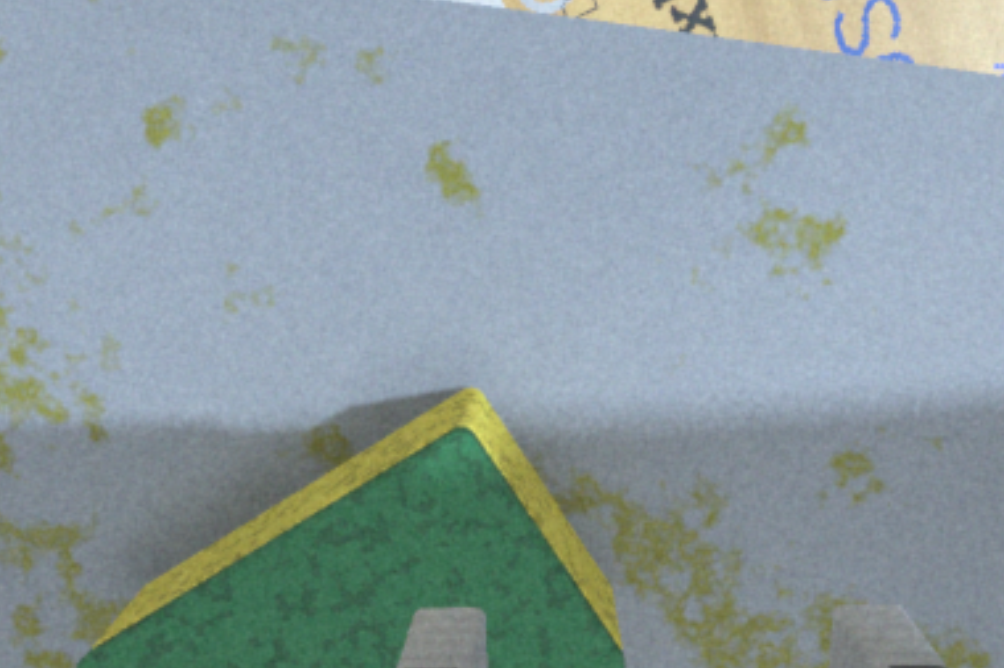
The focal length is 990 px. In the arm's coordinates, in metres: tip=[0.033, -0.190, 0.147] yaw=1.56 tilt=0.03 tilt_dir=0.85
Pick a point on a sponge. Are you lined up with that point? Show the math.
Sponge: pixel (339, 608)
Spot straight below the gripper: (593, 380)
Offset right in the picture ≈ -0.053 m
Offset up in the picture ≈ -0.037 m
Picture right, in the arm's axes = (cos(yaw), sin(yaw)) = (cos(1.56), sin(1.56)) = (0.011, 1.000)
Picture up, in the arm's axes = (-sin(yaw), cos(yaw)) = (-1.000, 0.011)
Move = offset right · picture right + offset up · picture up = -0.053 · (0.011, 1.000) + (-0.037) · (-1.000, 0.011) = (0.036, -0.053) m
Goal = tip + move = (0.033, -0.190) + (0.036, -0.053) = (0.069, -0.243) m
Length of the move = √(0.036² + (-0.053)²) = 0.064 m
Lined up (within 0.02 m)? 0.064 ≥ 0.02, so no
